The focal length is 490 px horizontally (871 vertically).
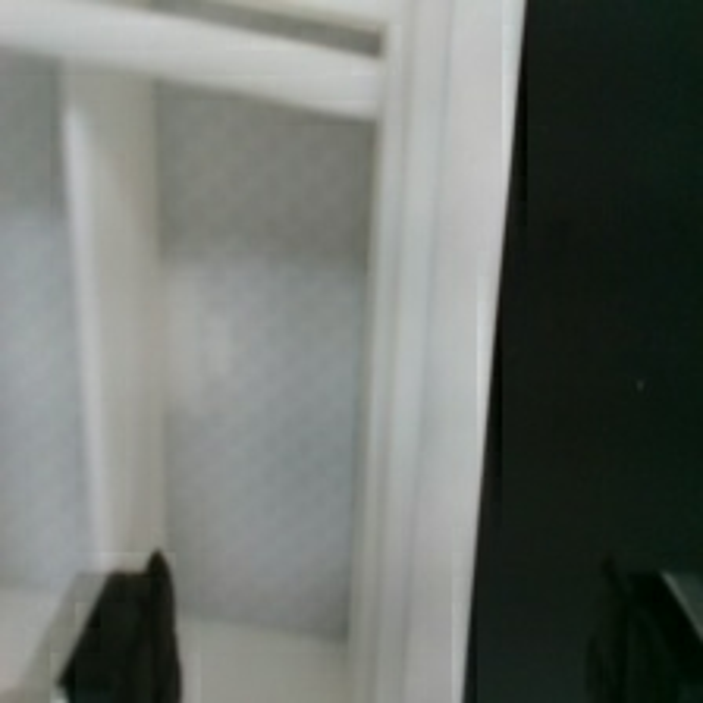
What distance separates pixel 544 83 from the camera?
140 mm

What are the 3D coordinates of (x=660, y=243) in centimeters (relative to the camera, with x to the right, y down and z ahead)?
(9.0, -1.7, 14.7)

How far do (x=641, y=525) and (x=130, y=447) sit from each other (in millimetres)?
161

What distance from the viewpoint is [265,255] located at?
0.15 metres

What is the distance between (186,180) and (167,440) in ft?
0.16

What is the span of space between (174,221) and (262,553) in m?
0.07

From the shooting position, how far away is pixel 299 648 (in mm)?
167

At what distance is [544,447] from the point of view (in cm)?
15.9

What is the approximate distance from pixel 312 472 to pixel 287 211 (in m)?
0.05

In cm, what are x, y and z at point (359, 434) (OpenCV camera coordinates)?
(0.1, 1.6, 15.7)

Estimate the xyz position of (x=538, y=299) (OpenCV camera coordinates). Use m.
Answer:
(0.055, -0.008, 0.151)

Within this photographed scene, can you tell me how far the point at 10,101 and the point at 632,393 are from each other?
191mm

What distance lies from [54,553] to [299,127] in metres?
0.12

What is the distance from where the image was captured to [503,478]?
0.16m

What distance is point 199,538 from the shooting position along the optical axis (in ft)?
0.55

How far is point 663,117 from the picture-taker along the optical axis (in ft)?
0.46

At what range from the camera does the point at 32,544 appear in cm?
16.6

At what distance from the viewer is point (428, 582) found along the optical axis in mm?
136
